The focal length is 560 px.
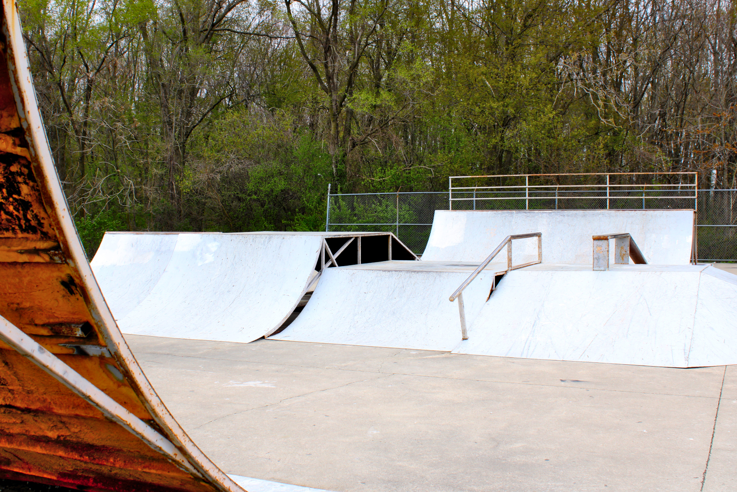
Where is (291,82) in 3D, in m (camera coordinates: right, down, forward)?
(-3.69, -7.80, 26.94)

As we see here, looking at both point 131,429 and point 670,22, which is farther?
point 670,22

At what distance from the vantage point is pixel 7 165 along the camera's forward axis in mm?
1854

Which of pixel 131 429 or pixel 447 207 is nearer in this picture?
pixel 131 429

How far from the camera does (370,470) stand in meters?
3.36

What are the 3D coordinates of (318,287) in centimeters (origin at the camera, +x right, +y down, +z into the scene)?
(-77, 65, 877)

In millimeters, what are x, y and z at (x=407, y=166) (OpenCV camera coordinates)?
(1688, -3396, 24141)

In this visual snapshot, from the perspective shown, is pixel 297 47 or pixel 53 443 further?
pixel 297 47

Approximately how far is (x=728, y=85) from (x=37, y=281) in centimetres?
2496

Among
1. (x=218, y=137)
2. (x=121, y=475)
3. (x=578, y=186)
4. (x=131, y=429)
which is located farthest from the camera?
(x=218, y=137)

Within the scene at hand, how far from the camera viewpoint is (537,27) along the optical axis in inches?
916

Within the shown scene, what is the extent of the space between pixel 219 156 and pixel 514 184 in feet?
39.9

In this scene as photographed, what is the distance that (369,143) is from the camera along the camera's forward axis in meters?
24.5

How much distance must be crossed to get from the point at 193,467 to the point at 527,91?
73.4ft

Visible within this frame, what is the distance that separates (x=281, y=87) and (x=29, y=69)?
26499mm

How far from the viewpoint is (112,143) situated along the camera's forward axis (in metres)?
23.6

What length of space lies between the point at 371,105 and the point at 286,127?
3.75 m

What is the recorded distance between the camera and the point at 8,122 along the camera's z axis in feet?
5.78

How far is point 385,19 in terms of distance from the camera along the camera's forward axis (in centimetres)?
2433

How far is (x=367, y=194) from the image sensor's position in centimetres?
2027

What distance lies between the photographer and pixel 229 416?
4434 millimetres

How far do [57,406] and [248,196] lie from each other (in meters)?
21.0

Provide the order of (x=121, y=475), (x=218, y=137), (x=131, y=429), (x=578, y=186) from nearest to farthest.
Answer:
(x=131, y=429) < (x=121, y=475) < (x=578, y=186) < (x=218, y=137)
